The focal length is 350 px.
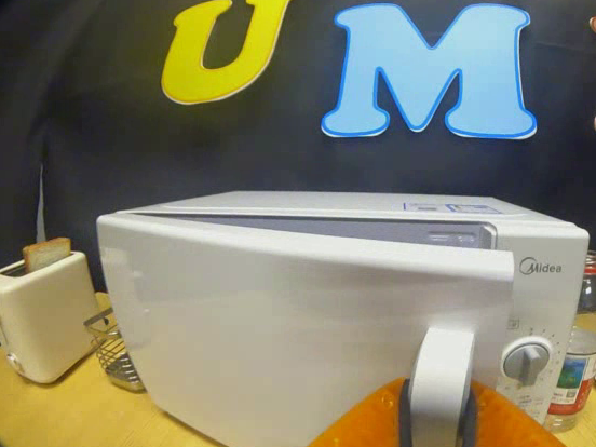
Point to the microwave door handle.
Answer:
(441,381)

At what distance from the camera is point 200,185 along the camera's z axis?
66.2cm

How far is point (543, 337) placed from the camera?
198 millimetres

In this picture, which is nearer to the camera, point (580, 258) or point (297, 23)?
point (580, 258)

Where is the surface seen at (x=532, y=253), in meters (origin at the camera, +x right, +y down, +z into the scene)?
(0.150, 0.022, 0.192)

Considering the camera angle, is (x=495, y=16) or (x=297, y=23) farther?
(x=297, y=23)

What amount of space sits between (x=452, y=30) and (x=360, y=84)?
0.624 ft

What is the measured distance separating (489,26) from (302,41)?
323 millimetres

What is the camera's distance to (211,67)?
62.5cm

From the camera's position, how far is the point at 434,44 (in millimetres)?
483

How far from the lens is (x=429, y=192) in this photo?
51.3 centimetres

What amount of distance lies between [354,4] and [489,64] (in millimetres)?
280

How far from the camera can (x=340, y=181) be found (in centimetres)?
56.4

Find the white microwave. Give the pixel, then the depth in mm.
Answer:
[536,273], 193 mm

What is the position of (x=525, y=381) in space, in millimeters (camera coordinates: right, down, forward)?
(162, 141, 202)

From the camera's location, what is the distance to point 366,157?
1.782ft

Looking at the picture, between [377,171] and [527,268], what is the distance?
0.37m

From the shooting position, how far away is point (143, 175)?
708 millimetres

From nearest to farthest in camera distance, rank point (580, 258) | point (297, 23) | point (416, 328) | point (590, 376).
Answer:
point (416, 328), point (580, 258), point (590, 376), point (297, 23)
